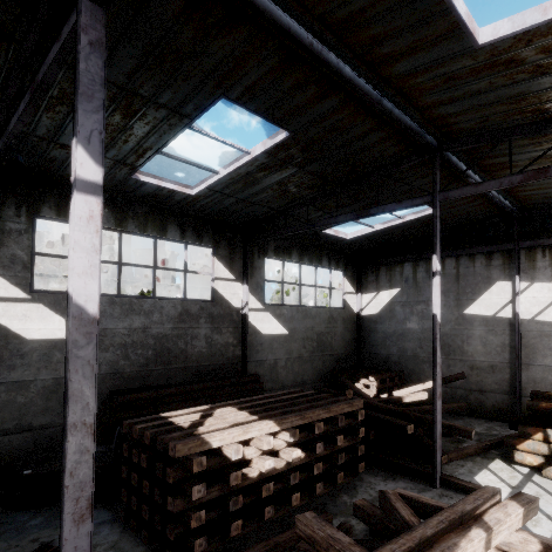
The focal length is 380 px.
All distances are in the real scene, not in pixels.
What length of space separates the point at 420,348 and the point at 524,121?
11727 mm

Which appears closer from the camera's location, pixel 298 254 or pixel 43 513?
pixel 43 513

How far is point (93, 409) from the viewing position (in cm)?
374

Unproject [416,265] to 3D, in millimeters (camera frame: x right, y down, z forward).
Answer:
(6991, -442, 18018)

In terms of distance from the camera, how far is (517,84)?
6863 mm

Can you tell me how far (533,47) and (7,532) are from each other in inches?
498

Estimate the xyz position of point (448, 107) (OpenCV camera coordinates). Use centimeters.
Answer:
(366, -350, 793)

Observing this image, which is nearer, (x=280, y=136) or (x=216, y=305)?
(x=280, y=136)

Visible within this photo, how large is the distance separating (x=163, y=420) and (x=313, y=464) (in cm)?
341

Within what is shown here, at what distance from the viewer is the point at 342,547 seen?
12.1 ft

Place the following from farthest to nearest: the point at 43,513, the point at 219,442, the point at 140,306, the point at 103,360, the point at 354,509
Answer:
the point at 140,306, the point at 103,360, the point at 43,513, the point at 219,442, the point at 354,509

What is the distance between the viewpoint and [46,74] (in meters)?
5.34

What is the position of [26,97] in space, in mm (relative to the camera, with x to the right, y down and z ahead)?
(-3652, -2584, 6233)

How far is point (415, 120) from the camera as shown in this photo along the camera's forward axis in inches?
340

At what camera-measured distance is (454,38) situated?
598 cm

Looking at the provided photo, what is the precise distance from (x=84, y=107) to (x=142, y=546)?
708 cm

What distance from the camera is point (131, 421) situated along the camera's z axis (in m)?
7.78

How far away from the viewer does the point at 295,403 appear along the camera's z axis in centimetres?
944

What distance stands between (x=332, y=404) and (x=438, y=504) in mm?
4462

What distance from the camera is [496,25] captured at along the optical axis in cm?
582

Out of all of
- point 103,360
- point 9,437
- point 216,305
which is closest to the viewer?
point 9,437

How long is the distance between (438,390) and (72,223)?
858cm

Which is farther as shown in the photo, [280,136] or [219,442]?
[280,136]
